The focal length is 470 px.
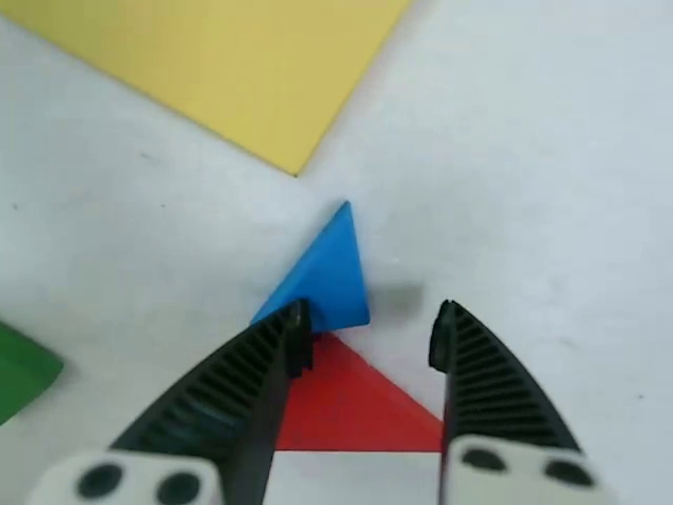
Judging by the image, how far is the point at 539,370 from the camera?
5.66 inches

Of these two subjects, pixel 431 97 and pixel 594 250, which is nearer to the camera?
pixel 431 97

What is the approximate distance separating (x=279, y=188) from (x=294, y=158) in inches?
0.51

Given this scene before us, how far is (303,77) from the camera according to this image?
3.66 inches

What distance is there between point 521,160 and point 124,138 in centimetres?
8.8

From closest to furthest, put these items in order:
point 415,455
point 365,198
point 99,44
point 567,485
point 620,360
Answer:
1. point 567,485
2. point 99,44
3. point 365,198
4. point 620,360
5. point 415,455

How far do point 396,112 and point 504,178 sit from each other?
0.097ft

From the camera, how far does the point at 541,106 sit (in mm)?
100

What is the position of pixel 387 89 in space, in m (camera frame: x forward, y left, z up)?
(0.099, -0.009, 0.034)

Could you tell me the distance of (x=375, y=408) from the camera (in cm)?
14.4

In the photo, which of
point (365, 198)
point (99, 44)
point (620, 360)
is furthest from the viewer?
point (620, 360)

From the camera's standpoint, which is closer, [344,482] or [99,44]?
[99,44]

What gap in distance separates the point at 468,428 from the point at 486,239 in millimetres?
50

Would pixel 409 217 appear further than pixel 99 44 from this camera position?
Yes

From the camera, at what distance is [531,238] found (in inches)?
4.64

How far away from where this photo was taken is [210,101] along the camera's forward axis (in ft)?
0.315

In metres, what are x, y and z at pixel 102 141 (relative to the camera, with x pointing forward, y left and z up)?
(0.106, 0.054, 0.025)

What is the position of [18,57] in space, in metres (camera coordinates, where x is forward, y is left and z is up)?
(0.096, 0.067, 0.040)

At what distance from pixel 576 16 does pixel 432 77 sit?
29 mm

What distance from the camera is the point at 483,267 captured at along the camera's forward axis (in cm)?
12.3

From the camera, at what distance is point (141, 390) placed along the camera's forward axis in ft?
0.498

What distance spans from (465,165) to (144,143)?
7.2 centimetres

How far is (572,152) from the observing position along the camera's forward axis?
10.5cm
